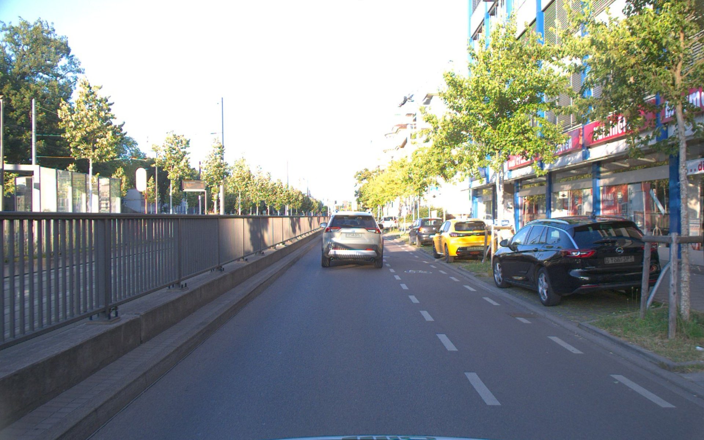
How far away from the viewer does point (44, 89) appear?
64.1 metres

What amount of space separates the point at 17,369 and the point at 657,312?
24.2ft

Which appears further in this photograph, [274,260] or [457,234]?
[457,234]

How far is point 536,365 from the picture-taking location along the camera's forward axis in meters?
6.33

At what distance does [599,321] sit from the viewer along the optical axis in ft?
27.7

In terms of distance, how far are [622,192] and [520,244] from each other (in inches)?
344

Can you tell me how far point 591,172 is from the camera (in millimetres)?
21622

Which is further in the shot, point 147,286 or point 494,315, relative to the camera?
point 494,315

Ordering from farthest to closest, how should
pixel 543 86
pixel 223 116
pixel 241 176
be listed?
pixel 241 176, pixel 223 116, pixel 543 86

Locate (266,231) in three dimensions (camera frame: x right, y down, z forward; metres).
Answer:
(-2.55, 0.40, 16.55)

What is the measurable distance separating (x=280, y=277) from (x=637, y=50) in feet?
31.7

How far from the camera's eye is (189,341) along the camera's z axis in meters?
6.49

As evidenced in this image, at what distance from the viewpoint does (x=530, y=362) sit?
21.3ft

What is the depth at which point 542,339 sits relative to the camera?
7705 mm

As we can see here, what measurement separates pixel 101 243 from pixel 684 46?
703 cm

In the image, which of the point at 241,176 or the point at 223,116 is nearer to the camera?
the point at 223,116

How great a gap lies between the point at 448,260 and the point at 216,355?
14.8 metres

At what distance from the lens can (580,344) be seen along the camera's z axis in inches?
295

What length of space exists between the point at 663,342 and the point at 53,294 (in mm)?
6475

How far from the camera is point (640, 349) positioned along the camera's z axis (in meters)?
6.87

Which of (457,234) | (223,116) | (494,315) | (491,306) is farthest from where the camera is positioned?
(223,116)

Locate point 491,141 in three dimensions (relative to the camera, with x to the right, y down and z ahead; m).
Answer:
(3.81, -2.04, 16.87)

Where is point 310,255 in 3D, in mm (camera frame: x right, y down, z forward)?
(-1837, 1437, 22864)
